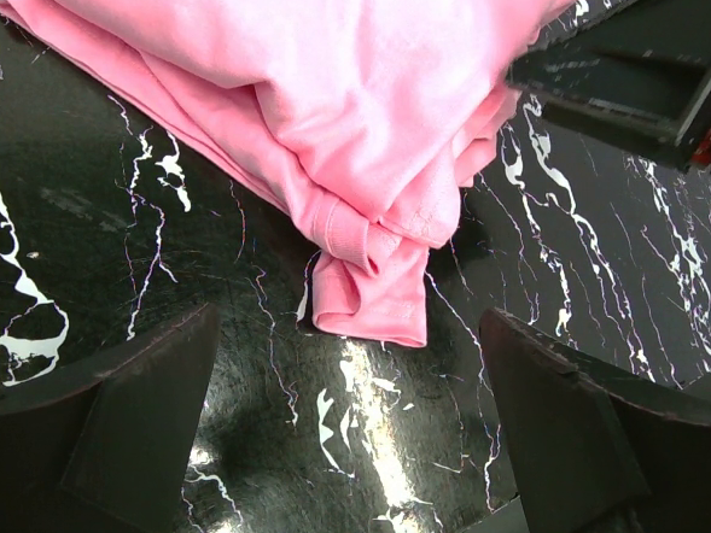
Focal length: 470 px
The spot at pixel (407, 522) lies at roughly 8.3 in from the camera.
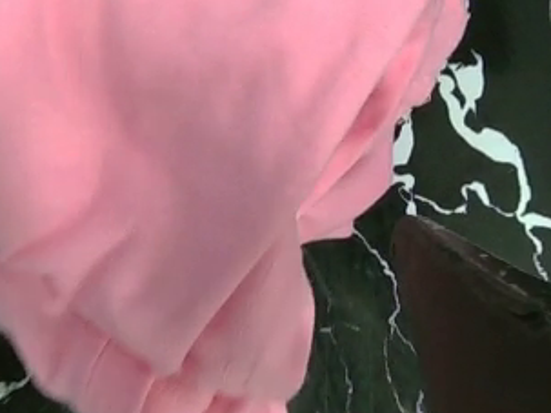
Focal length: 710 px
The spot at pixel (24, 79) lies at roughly 6.8 in from the camera.
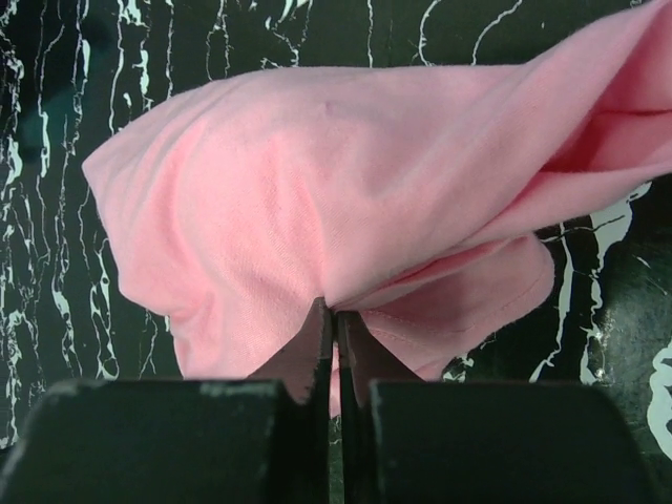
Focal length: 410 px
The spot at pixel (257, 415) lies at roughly 1.3 in from the camera.
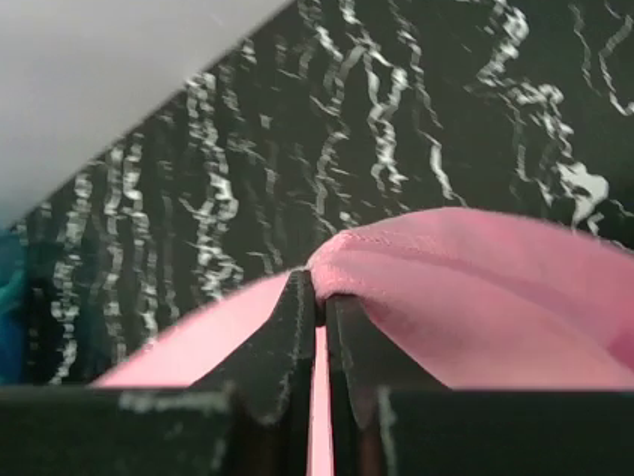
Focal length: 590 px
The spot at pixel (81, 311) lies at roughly 28.5 in from the camera.
